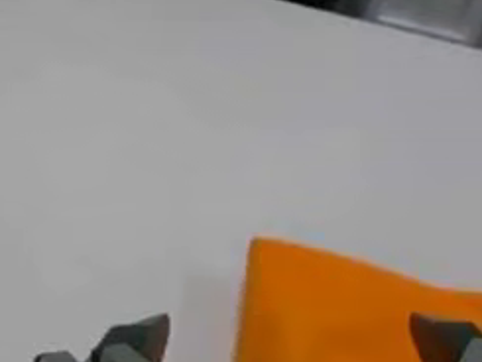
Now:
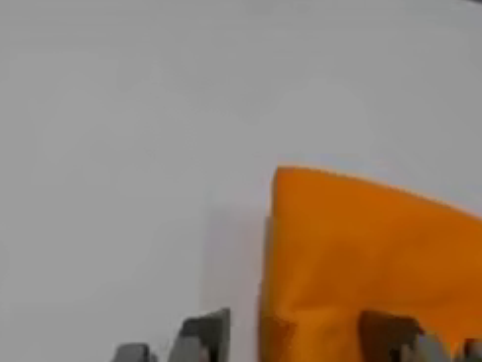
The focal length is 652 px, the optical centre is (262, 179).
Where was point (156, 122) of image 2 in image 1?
[146, 185]
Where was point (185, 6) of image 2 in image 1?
[183, 61]
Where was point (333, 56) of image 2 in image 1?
[323, 110]
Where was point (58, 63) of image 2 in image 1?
[57, 125]
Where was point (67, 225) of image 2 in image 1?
[56, 292]
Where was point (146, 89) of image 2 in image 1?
[139, 150]
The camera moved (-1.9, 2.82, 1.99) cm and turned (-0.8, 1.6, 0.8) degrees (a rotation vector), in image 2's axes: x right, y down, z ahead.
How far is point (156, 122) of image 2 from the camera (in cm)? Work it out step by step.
Same point in image 1: (146, 185)
Lens distortion: small
Without the rotation = (146, 185) rotated by (0.8, -1.6, -0.8) degrees = (127, 178)
Parallax in y = 178 − 122 = 56 px
Pixels from centre = 178 − 179 = -1 px
Depth = (focal length × move down − pixels from centre × move ahead) / parallax = (652 × 2.82 − (-1) × 1.99) / 56 = (1838.64 − (-1.99)) / 56 = 1840.63 / 56 = 32.9 cm
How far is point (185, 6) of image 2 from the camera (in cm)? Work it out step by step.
Same point in image 1: (183, 61)
Lens distortion: small
Without the rotation = (183, 61) rotated by (0.8, -1.6, -0.8) degrees = (163, 52)
Parallax in y = 52 − 6 = 46 px
Pixels from centre = 52 − 179 = -127 px
Depth = (focal length × move down − pixels from centre × move ahead) / parallax = (652 × 2.82 − (-127) × 1.99) / 46 = (1838.64 − (-252.73)) / 46 = 2091.37 / 46 = 45.5 cm
